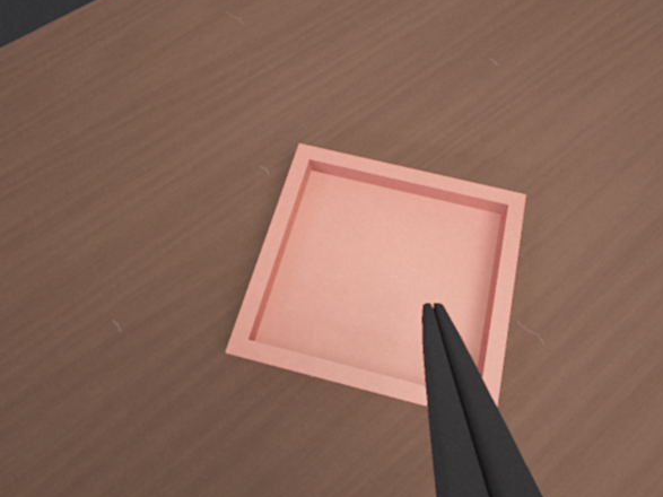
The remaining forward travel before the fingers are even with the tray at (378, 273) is 5 centimeters.
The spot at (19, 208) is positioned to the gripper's left.
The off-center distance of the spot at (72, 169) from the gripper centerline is 16 centimeters left.
